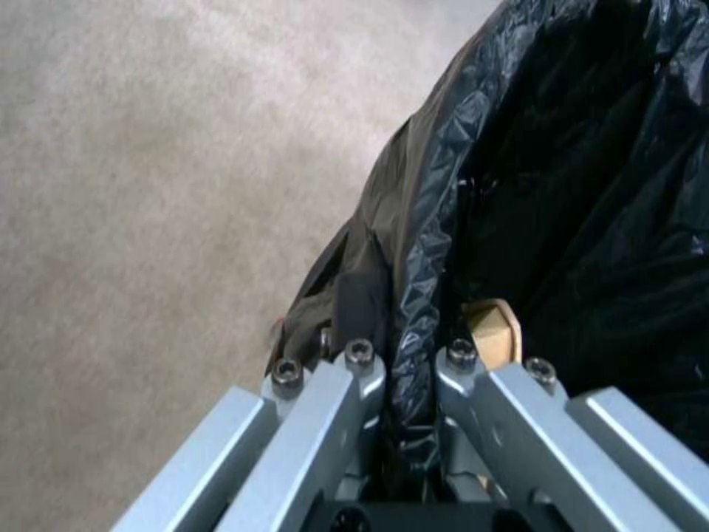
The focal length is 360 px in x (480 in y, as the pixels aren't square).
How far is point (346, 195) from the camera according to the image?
0.792 metres

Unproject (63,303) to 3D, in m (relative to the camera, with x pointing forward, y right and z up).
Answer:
(0.462, -0.375, -0.039)

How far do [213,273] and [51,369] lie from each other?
218 mm

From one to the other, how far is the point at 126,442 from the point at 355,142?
2.163 feet

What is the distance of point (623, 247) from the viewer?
0.600ft

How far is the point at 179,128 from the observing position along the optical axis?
0.663 meters

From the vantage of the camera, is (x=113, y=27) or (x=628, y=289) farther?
(x=113, y=27)

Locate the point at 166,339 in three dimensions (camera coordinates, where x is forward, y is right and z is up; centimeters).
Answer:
(50.2, -26.2, -8.0)

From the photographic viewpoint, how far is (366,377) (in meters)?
0.099

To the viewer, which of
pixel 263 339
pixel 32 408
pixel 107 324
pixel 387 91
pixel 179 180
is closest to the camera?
pixel 32 408

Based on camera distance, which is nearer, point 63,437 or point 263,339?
point 63,437

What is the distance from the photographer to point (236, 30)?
861mm

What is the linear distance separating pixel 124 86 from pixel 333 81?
0.491m

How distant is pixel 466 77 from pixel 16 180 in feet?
2.099

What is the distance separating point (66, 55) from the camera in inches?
24.29

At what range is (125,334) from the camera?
0.481 m

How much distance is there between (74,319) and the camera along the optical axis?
460mm

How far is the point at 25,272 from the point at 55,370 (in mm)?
110

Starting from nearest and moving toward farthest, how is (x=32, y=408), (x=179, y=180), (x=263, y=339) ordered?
(x=32, y=408), (x=263, y=339), (x=179, y=180)

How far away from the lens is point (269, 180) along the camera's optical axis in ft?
2.327

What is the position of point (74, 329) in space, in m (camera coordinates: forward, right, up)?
(0.455, -0.356, -0.063)

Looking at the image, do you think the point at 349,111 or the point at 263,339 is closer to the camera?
the point at 263,339

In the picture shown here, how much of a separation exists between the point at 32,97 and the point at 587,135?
0.741 metres
